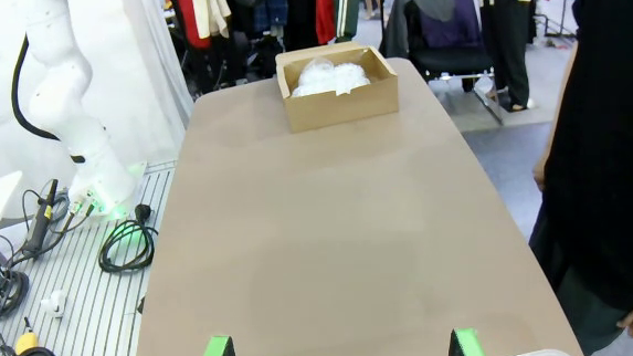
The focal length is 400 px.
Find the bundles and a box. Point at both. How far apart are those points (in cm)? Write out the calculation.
Bundles: pixel (330, 77), depth ≈ 83.8 cm
Box: pixel (341, 107), depth ≈ 81.6 cm
Offset across the image ≈ 8.0 cm
Depth offset = 83.8 − 81.6 = 2.2 cm
Distance = √(offset across the image² + depth offset²) = √(8.0² + 2.2²) = 8.3 cm
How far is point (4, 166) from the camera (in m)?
1.70
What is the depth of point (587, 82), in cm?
49.8
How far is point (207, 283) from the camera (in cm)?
59.0
